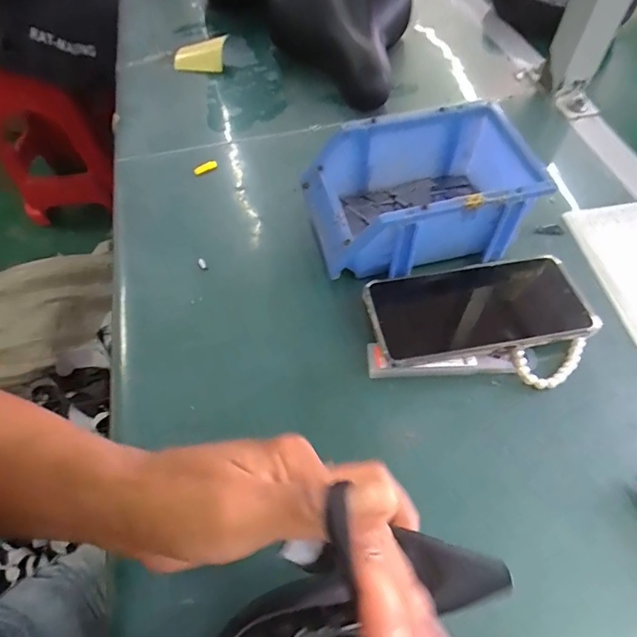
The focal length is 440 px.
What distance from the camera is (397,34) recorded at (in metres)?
0.607

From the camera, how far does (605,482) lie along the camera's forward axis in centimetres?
29.1

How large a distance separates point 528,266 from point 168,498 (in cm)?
34.1

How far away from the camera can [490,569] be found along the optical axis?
180 mm

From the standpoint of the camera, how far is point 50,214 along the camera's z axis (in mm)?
1549

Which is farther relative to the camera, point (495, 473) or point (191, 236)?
point (191, 236)

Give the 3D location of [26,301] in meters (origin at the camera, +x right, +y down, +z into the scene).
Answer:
(-0.547, -0.031, 0.831)

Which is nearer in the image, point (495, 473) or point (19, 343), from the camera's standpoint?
point (495, 473)

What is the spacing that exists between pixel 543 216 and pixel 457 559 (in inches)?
14.19

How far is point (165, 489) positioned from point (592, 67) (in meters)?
0.614

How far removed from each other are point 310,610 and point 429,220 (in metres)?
0.260

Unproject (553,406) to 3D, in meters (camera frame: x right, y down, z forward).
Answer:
(0.171, 0.064, 0.323)

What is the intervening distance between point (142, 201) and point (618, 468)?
1.512 ft

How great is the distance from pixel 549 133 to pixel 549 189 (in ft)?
0.887

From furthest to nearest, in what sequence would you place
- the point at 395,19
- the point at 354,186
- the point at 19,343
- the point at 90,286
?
the point at 90,286 → the point at 19,343 → the point at 395,19 → the point at 354,186

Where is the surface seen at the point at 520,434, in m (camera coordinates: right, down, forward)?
(0.142, 0.081, 0.312)

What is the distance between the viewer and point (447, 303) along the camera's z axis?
0.443 meters

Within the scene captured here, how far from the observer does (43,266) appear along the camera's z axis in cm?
88.4

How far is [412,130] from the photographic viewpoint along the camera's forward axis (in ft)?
1.321

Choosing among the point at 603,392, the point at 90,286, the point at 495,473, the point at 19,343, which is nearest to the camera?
the point at 495,473

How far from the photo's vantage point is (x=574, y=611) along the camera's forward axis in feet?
0.840

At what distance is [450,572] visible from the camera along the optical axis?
18.2 centimetres

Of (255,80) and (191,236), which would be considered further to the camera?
(255,80)
